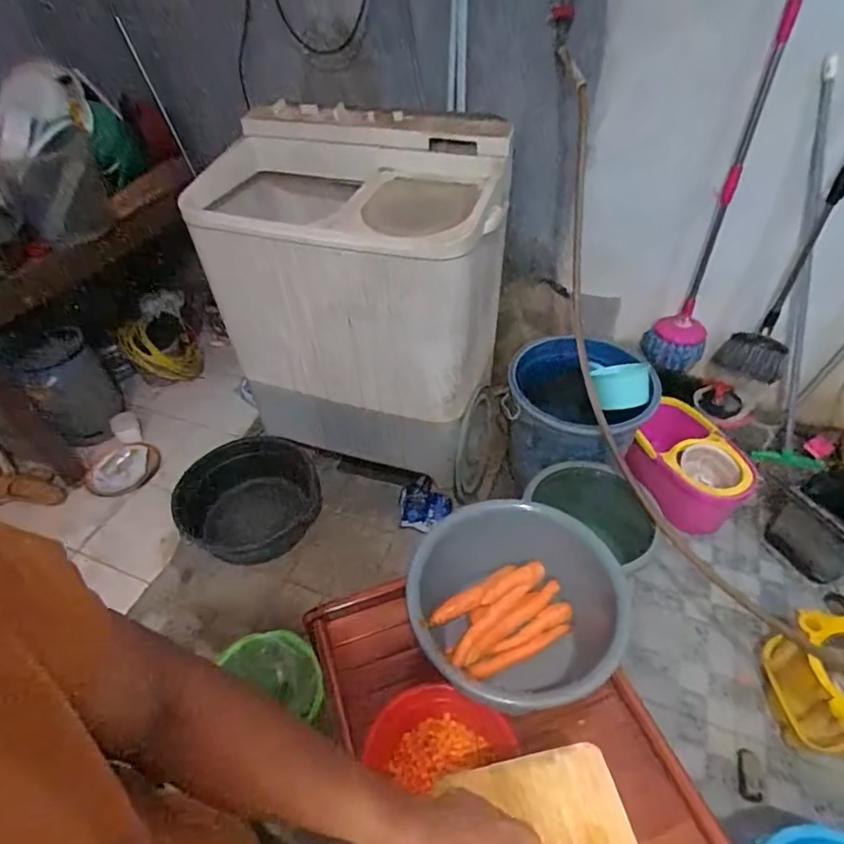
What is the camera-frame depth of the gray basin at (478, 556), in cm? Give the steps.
Opposite edges: (405, 603), (630, 603)
True size parallel to the image plane: about 33.4 cm
Size in the image = 630 - 405 = 225 px
Focal length: about 540 px
Depth = focal length * true size / size in the image = 540 * 33.4 / 225 = 80.2 cm
